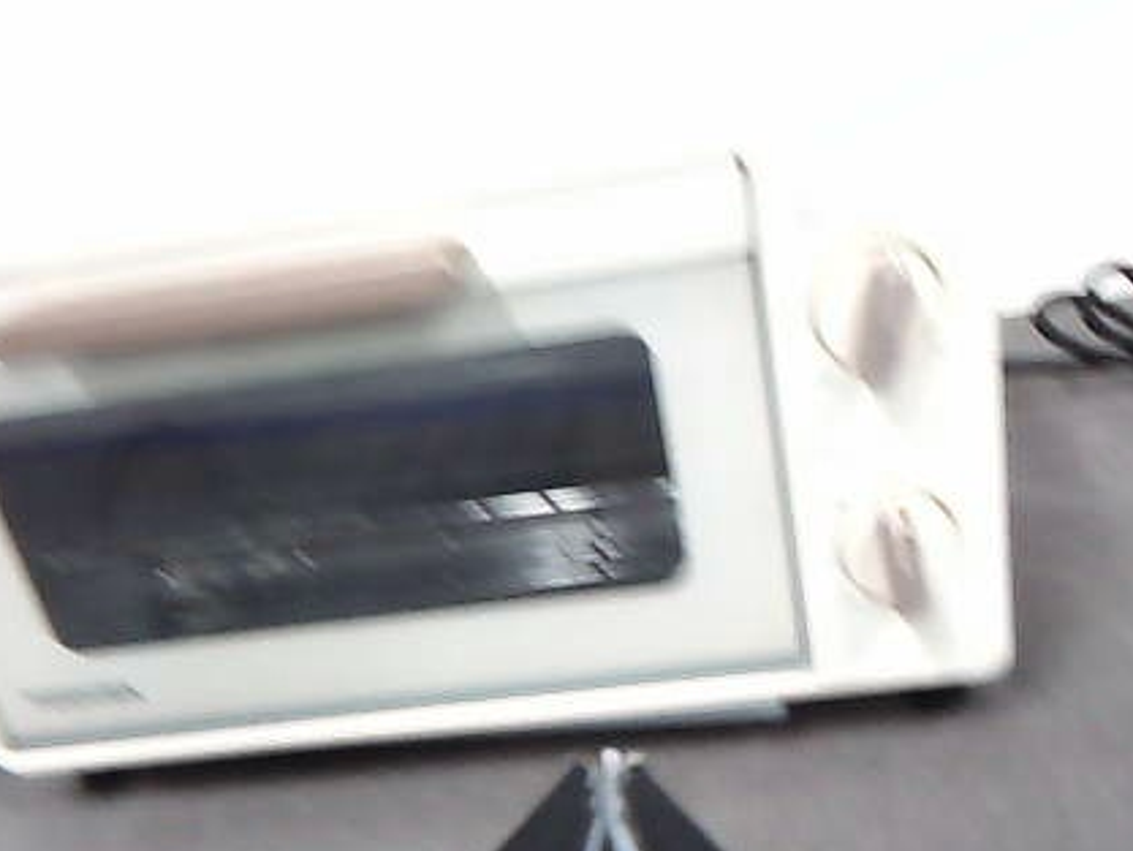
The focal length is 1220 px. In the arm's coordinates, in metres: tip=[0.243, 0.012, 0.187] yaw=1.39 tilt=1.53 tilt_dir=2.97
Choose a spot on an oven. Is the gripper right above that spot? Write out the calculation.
Oven: pixel (408, 477)
Going straight down, the gripper lands: below the picture
Offset right in the picture ~ -0.071 m
Offset up in the picture ~ 0.249 m
Picture right, in the arm's axes = (cos(yaw), sin(yaw)) = (cos(1.39), sin(1.39)) = (0.180, 0.984)
Picture up, in the arm's axes = (-sin(yaw), cos(yaw)) = (-0.984, 0.180)
Move = offset right * picture right + offset up * picture up = -0.071 * (0.180, 0.984) + 0.249 * (-0.984, 0.180) = (-0.258, -0.025) m
Goal = tip + move = (0.243, 0.012) + (-0.258, -0.025) = (-0.015, -0.013) m
Length of the move = sqrt((-0.258)**2 + (-0.025)**2) = 0.259 m
Lined up (within 0.02 m)? 0.259 >= 0.02, so no
